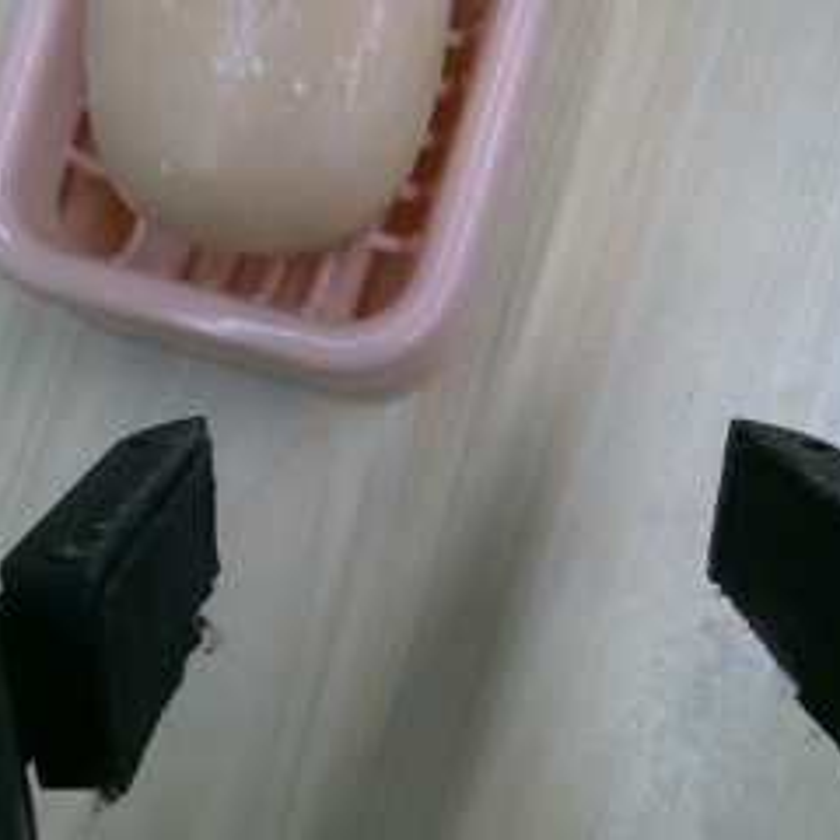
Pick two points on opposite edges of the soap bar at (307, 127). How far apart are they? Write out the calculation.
Actual span ≈ 5.1 cm
Endpoints: (92, 127), (425, 127)
Span in the image = 425 − 92 = 333 px
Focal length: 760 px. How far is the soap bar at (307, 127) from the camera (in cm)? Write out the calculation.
Distance = focal length × actual span ÷ span in the image = 760 × 5.1 ÷ 333 = 11.6 cm
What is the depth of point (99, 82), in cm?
11.6
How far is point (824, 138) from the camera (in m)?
0.147
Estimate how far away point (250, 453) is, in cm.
15.0
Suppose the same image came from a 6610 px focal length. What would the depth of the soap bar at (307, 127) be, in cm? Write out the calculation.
Distance = focal length × actual span ÷ span in the image = 6610 × 5.1 ÷ 333 = 101.2 cm
